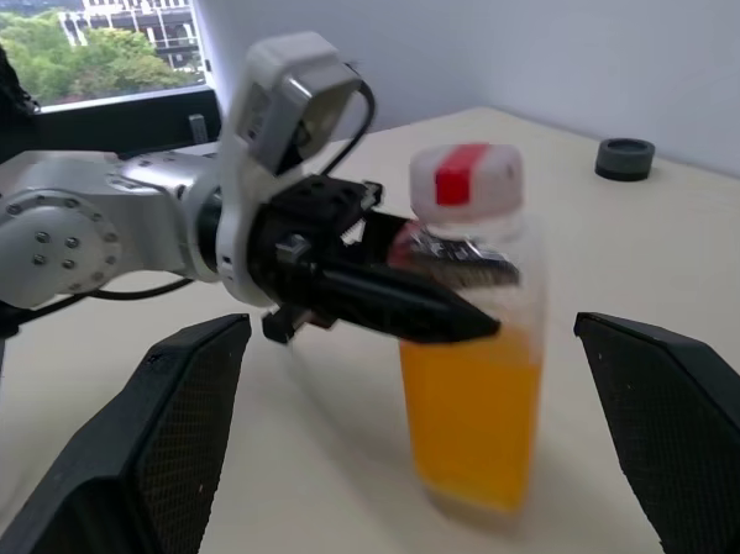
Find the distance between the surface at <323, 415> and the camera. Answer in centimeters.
31.5 centimeters
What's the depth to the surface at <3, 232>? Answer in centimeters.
21.3 centimeters
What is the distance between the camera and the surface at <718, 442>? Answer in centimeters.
6.3 centimeters
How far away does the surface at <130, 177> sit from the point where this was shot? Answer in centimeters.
23.9 centimeters
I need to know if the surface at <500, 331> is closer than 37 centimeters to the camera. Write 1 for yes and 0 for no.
1
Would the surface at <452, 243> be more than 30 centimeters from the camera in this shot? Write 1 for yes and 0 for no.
0
